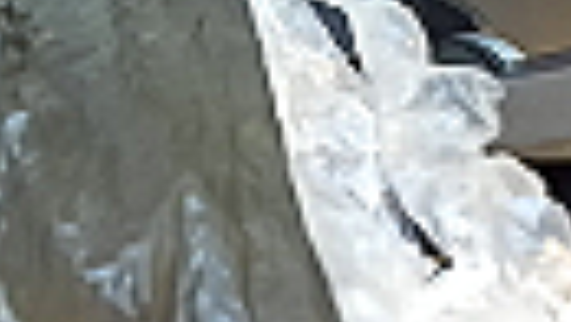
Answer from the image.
1. From the camera, how far is the spot at pixel <567, 147>?
(A) 8.6 inches (B) 2.9 inches (C) 5.0 inches (D) 1.7 inches
(A) 8.6 inches
2. Please tell me the depth of the spot at pixel <528, 88> as seen from the camera.
(A) 13.2 inches (B) 8.5 inches
(B) 8.5 inches
3. I'd like the distance from the camera to the spot at pixel <456, 233>.
(A) 21.3 inches (B) 38.7 inches (C) 6.5 inches (D) 11.8 inches
(C) 6.5 inches
4. How far does the spot at pixel <482, 259> sit from the spot at pixel <567, 147>?
(A) 14.1 inches (B) 6.7 inches (C) 3.2 inches
(C) 3.2 inches
5. depth of the spot at pixel <462, 259>
(A) 6.3 inches (B) 11.0 inches
(A) 6.3 inches
6. distance camera the spot at pixel <482, 259>
(A) 6.4 inches (B) 13.7 inches
(A) 6.4 inches
